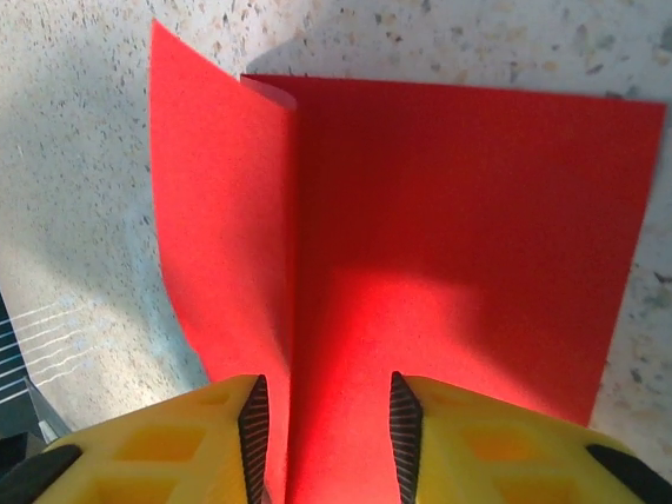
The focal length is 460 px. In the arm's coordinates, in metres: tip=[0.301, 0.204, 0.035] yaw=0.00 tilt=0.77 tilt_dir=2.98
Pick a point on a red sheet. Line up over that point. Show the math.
Red sheet: pixel (437, 232)
Spot straight below the gripper: (402, 344)
Error right in the image ≈ 0.006 m
Error up in the image ≈ 0.031 m
Image right, in the arm's axes = (cos(yaw), sin(yaw)) = (cos(0.00), sin(0.00)) = (1.000, 0.000)
Image up, in the arm's axes = (-sin(yaw), cos(yaw)) = (0.000, 1.000)
Move = error right · image right + error up · image up = 0.006 · (1.000, 0.000) + 0.031 · (0.000, 1.000) = (0.006, 0.031) m
Goal = tip + move = (0.301, 0.204) + (0.006, 0.031) = (0.307, 0.235) m
Length of the move = √(0.006² + 0.031²) = 0.032 m
Lined up before moving (within 0.02 m)? 0.032 ≥ 0.02, so no
